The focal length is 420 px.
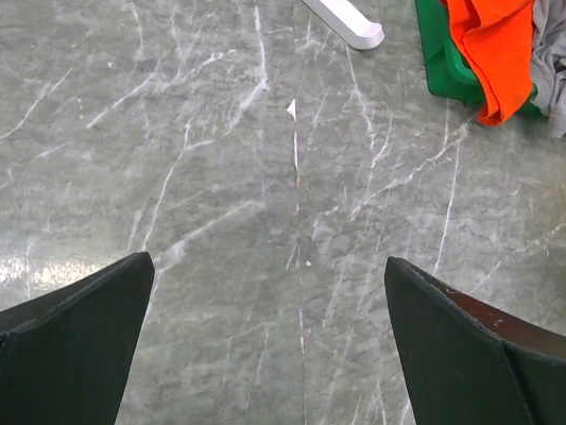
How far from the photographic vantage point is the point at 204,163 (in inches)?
15.15

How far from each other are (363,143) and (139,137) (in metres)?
0.233

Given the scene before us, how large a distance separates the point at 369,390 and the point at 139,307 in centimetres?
30.6

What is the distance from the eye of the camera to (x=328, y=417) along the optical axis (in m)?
0.362

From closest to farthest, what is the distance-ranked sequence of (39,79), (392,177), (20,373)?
(20,373) < (39,79) < (392,177)

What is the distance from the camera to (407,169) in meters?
0.468

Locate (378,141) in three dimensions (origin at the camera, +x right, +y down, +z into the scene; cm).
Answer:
(10.7, -7.9, 46.4)

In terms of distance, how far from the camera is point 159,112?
382mm

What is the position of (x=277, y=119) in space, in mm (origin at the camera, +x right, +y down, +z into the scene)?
(-5, -95, 425)

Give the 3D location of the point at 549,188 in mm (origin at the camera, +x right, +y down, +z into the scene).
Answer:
(355, -32, 547)

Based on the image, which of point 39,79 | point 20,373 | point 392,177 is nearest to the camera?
point 20,373

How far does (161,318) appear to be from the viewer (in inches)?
13.23

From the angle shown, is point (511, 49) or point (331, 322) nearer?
point (331, 322)

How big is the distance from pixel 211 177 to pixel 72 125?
0.125 m

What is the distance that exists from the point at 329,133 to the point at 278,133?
0.059 metres

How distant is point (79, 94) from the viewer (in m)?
0.361

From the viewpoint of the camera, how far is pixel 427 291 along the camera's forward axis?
4.18 inches

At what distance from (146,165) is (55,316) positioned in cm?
29.3

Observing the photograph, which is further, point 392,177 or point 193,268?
point 392,177

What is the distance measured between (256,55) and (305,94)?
6.5 cm

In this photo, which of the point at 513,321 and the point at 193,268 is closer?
the point at 513,321

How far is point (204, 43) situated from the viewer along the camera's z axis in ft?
1.375

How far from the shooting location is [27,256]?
1.029 ft
